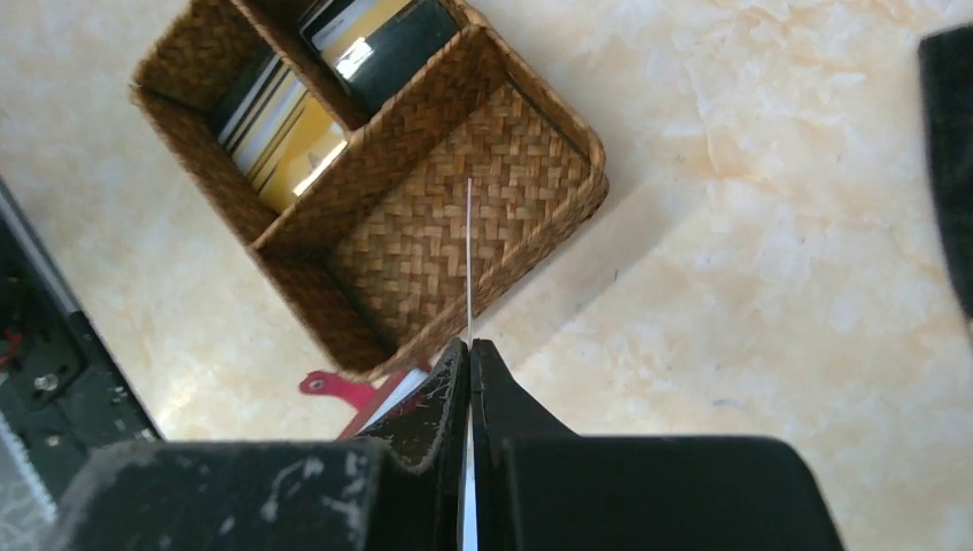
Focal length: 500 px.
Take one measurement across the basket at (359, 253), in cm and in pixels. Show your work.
True size ≈ 19.2 cm
Edges: (240, 239), (490, 29)
Size in the image = √((490 - 240)² + (239 - 29)²) = 326 px
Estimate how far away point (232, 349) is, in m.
0.387
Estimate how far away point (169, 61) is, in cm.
32.2
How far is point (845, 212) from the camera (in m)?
0.290
